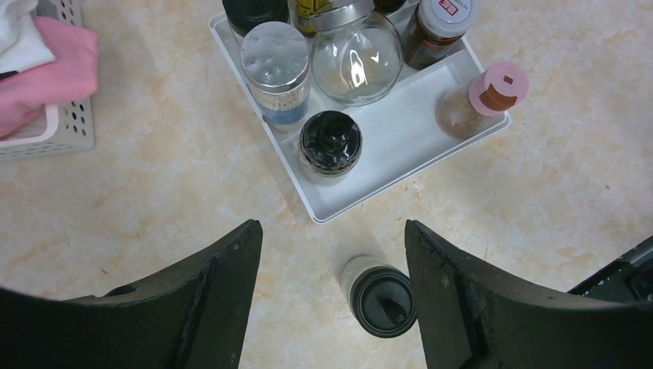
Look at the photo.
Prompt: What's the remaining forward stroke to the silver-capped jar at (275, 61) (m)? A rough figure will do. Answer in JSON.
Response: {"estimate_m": 0.17}

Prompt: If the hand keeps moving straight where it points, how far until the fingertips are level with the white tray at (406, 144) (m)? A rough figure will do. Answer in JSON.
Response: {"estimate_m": 0.24}

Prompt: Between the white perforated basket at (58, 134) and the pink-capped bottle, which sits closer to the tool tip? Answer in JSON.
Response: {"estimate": "pink-capped bottle"}

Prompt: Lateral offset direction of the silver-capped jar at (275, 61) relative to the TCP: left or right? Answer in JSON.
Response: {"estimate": "left"}

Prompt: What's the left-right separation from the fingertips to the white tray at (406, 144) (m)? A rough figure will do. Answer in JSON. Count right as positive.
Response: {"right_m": 0.10}

